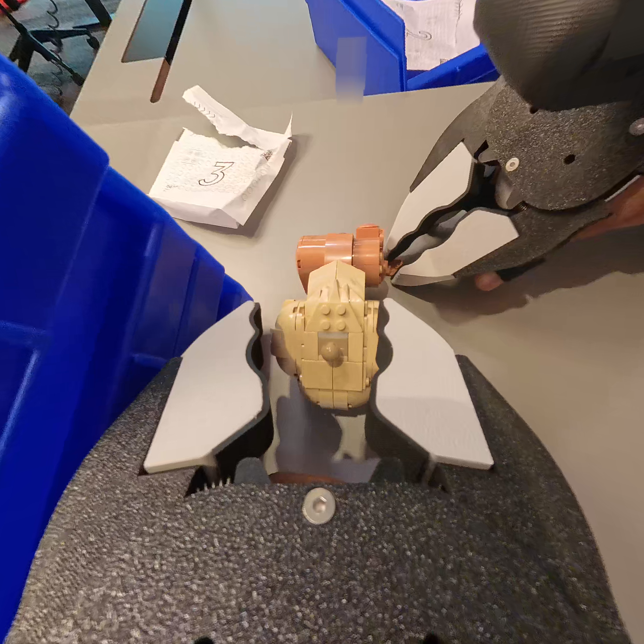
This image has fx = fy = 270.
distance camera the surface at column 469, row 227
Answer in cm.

Estimated at 16.1 centimeters.

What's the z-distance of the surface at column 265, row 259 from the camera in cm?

It's roughly 25.3 centimeters from the lens.

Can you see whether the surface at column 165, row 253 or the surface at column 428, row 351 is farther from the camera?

I think the surface at column 165, row 253.

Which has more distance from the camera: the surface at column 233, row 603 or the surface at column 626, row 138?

Probably the surface at column 626, row 138.

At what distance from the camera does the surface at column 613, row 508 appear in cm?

It's roughly 16.3 centimeters from the lens.

